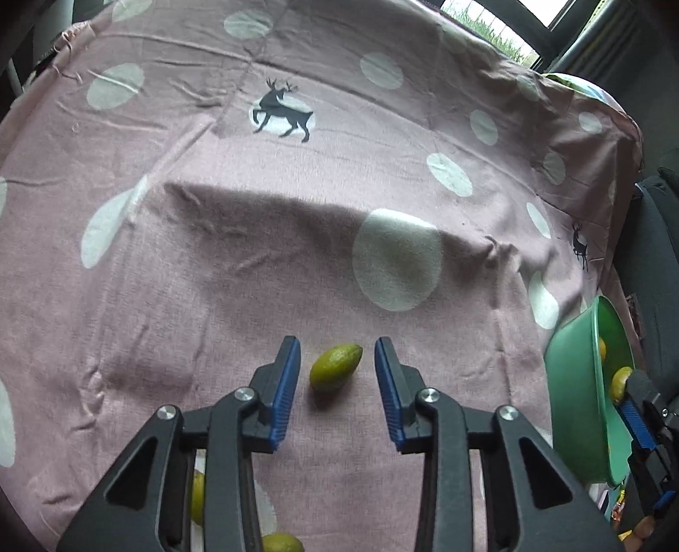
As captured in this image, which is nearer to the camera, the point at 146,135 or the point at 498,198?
the point at 146,135

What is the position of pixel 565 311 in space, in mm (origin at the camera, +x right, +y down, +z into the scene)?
(268, 41, 229)

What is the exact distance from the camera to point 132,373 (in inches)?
3.37

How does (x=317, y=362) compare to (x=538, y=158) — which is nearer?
(x=317, y=362)

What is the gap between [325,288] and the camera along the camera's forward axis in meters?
0.152

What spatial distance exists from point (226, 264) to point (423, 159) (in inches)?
9.60

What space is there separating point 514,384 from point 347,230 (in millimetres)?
160

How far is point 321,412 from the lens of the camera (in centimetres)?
12.7

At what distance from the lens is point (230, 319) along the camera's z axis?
0.128 metres

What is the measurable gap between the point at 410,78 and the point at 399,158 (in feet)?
0.593

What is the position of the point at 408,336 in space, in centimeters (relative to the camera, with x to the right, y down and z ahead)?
(4.4, 3.8, 16.2)

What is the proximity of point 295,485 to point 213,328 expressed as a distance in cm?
9.2

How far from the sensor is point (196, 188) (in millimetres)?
129

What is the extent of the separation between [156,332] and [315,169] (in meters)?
0.154

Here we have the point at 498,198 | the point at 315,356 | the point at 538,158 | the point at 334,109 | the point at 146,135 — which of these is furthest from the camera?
the point at 538,158

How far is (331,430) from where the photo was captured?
4.85 inches

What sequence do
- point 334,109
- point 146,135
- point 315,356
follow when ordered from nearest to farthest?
1. point 315,356
2. point 146,135
3. point 334,109

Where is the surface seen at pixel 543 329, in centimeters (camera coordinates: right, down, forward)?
(20.4, 5.3, 20.4)

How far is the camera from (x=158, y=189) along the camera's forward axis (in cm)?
12.0

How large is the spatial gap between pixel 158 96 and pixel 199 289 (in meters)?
0.220

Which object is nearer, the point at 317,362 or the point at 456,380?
the point at 317,362

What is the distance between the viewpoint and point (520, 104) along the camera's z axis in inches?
13.73

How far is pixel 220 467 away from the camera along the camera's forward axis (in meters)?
0.046
